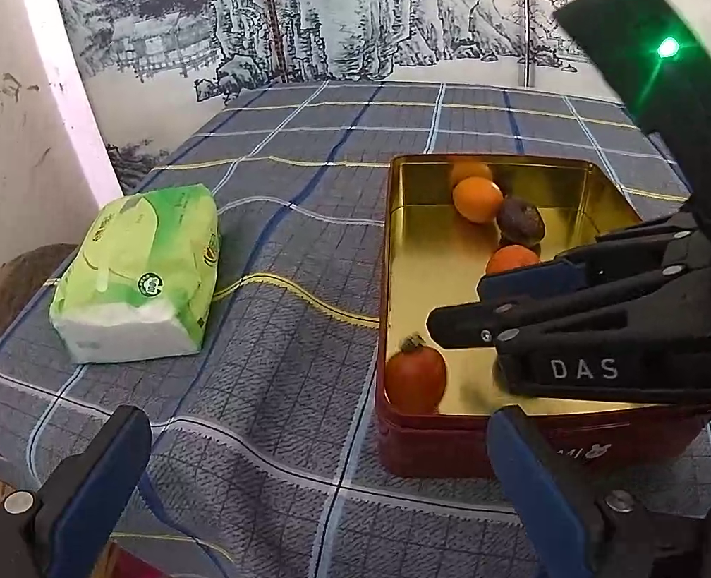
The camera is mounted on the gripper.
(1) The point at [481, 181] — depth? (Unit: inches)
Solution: 12.7
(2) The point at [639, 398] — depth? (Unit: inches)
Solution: 3.5
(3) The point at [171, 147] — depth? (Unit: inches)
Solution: 36.2
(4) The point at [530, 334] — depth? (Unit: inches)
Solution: 4.6
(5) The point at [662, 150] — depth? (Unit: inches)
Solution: 17.7
